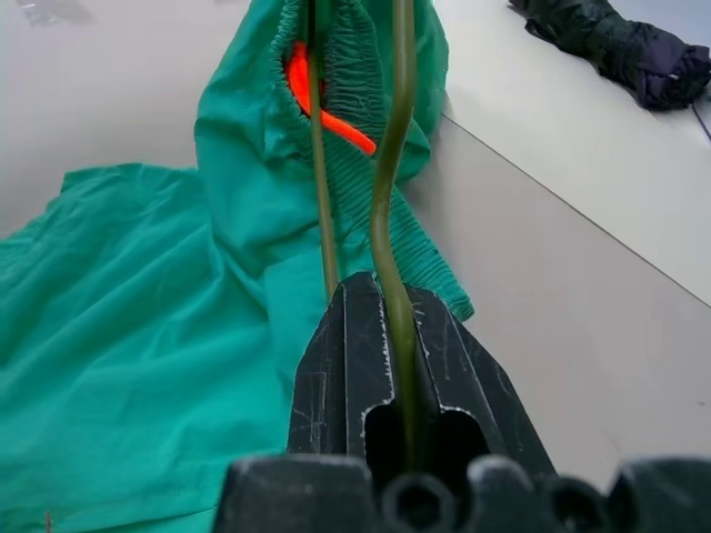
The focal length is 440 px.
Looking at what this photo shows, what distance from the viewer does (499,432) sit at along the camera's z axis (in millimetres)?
57

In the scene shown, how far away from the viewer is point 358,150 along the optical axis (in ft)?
0.54

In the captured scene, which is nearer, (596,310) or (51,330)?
(51,330)

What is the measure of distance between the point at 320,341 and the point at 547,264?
26.8cm

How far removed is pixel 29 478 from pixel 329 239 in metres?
0.15

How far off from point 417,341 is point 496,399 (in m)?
0.01

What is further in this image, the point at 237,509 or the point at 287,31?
the point at 287,31

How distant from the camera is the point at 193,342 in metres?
0.22

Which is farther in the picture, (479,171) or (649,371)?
(479,171)

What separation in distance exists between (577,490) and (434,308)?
0.03 meters

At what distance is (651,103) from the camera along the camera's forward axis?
45.9 cm

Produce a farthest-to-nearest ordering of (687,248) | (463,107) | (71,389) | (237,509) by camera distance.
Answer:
(463,107) > (687,248) > (71,389) > (237,509)

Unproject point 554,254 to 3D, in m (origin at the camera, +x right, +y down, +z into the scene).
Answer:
(0.144, -0.003, 0.307)

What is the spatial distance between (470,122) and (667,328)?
0.24m

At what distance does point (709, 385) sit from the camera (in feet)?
0.81

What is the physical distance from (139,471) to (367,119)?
16.8 centimetres

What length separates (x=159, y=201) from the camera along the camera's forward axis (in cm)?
28.3

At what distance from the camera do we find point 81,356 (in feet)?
0.69

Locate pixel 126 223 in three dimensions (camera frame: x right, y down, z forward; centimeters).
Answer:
(-13.8, -2.2, 26.9)

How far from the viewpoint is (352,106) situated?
0.558 feet

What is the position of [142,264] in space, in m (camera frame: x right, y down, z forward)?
(-0.121, 0.003, 0.255)

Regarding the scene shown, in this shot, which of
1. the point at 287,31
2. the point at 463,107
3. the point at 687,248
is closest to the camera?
the point at 287,31

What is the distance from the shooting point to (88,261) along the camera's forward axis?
0.815 ft
